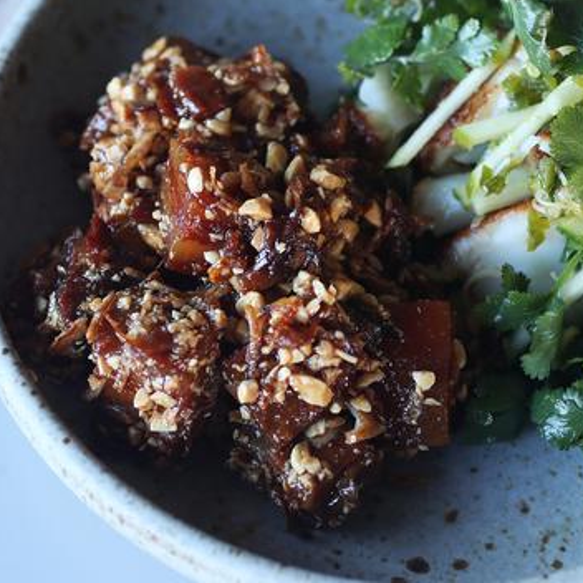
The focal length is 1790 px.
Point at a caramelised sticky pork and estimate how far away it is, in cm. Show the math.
Position in the image: (247, 280)
Edges: (125, 75), (366, 479)
Size in pixels = √((366 - 125)² + (479 - 75)²) = 470 px
True size ≈ 11.7 cm
Depth = focal length · true size / size in pixels = 1790 · 11.7 / 470 = 44.6 cm
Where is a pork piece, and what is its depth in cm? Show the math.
Position in the image: (307, 404)
Edges: (300, 279), (320, 524)
Size in pixels = √((320 - 300)² + (524 - 279)²) = 246 px
True size ≈ 5.9 cm
Depth = focal length · true size / size in pixels = 1790 · 5.9 / 246 = 42.9 cm
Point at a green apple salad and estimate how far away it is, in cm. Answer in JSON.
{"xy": [580, 153], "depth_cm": 44.5}
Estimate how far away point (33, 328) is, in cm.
45.8
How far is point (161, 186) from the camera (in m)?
0.462
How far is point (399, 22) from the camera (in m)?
0.502
